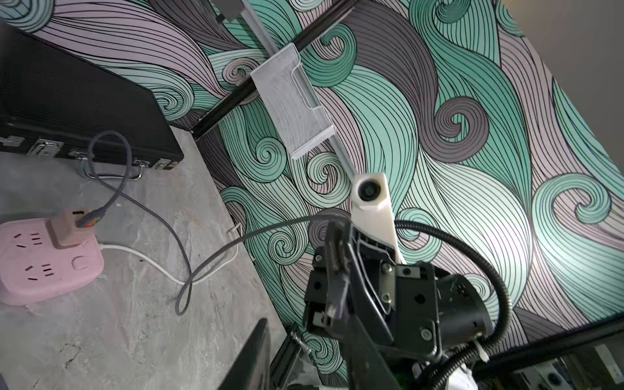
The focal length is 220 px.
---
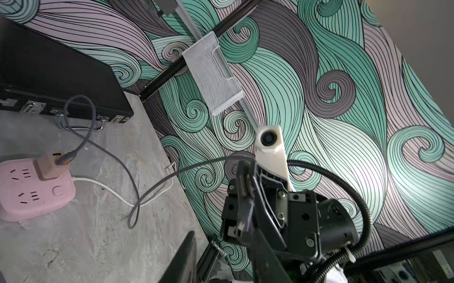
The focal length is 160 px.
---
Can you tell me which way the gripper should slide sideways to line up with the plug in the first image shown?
left
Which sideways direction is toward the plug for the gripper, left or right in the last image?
left
